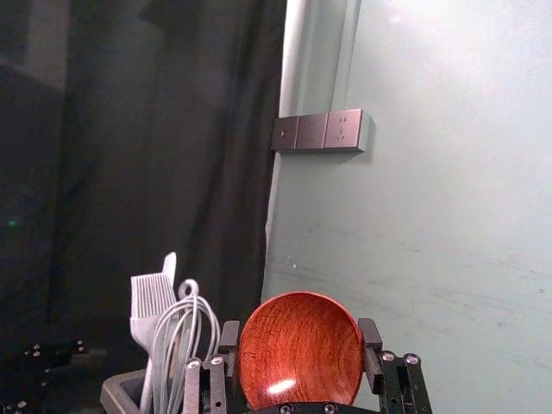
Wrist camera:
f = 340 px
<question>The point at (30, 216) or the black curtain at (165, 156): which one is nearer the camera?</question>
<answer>point at (30, 216)</answer>
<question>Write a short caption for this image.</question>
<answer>A gripper with a shiny wooden bowl beside some kitchen utensils.</answer>
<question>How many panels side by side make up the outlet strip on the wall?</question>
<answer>Three panels</answer>
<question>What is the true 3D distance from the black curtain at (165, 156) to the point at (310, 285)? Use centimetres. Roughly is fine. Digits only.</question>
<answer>47</answer>
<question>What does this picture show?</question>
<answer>A glossy reddish-brown wooden bowl sits between the black jaws of a gripper, with a whisk and other pale utensils to the left, a black curtain behind them and a pale wall with outlets on the right.</answer>
